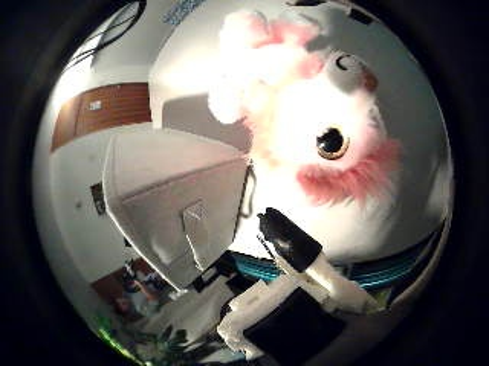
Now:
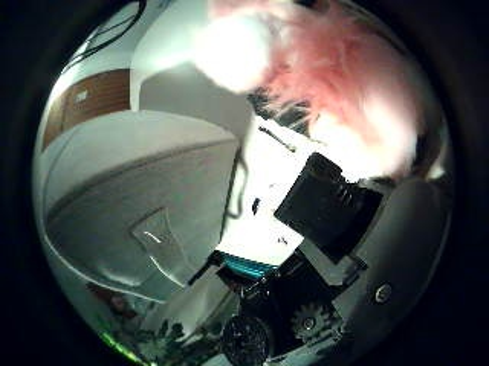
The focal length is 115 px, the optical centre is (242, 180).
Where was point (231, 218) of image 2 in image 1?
[243, 218]
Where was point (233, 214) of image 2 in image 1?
[245, 214]
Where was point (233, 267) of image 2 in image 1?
[245, 272]
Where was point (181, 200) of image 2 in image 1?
[212, 196]
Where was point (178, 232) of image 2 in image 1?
[206, 220]
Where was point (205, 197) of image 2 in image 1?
[226, 197]
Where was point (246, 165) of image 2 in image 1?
[255, 175]
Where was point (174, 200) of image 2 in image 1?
[209, 196]
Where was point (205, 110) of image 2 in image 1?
[224, 135]
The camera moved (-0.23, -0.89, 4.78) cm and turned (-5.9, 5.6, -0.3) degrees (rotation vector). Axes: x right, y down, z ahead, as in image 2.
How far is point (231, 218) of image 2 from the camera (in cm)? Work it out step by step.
Match in image 1: (243, 218)
Lens distortion: small
Without the rotation = (243, 218) rotated by (5.9, -5.6, 0.3) degrees = (232, 205)
Parallax in y = 205 - 218 = -13 px
Pixels from centre = 205 - 180 = 25 px
Depth = (focal length × move down - pixels from centre × move ahead) / parallax = (115 × (-0.89) - 25 × 4.78) / (-13) = (-102.35 - 119.5) / (-13) = -221.85 / (-13) = 17.1 cm
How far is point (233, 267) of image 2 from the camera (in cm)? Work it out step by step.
Match in image 1: (245, 272)
Lens distortion: too large to triangulate
Depth ≈ 36.5 cm
